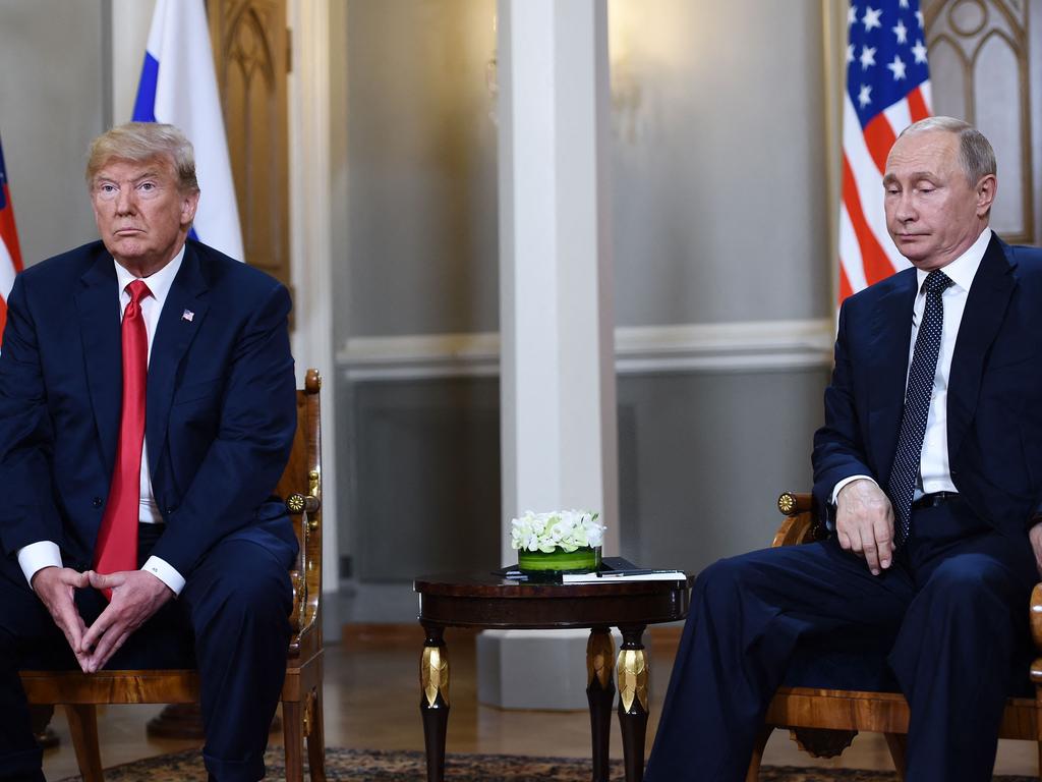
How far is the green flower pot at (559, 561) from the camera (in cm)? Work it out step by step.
Opposite edges: (517, 561), (601, 558)
Real size ≈ 17.1 cm
Size in pixels = √((601 − 517)² + (561 − 558)²) = 84 px
Focal length ≈ 1410 px
Distance = focal length × real size / size in pixels = 1410 × 17.1 / 84 = 287.0 cm
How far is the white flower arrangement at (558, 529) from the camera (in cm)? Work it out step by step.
Opposite edges: (510, 532), (605, 529)
Real size ≈ 19.2 cm
Size in pixels = √((605 − 510)² + (532 − 529)²) = 95 px
Distance = focal length × real size / size in pixels = 1410 × 19.2 / 95 = 285.0 cm
